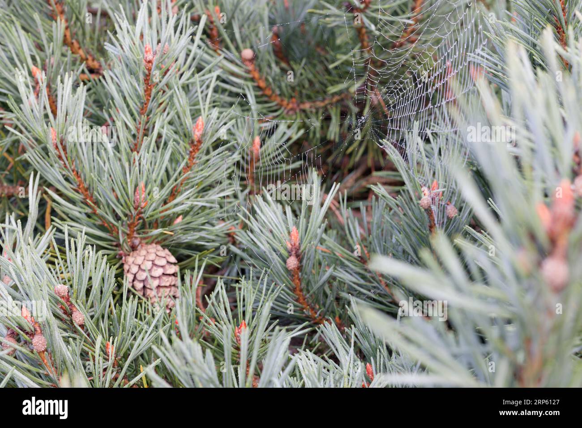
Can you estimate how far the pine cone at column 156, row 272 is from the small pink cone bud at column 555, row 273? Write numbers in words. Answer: Thirty centimetres
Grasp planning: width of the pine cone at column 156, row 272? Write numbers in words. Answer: Four centimetres
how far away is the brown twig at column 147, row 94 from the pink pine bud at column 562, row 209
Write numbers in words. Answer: Thirty-four centimetres
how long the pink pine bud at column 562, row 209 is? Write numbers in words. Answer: Two centimetres
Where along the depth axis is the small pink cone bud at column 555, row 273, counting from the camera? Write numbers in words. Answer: Twenty-three centimetres
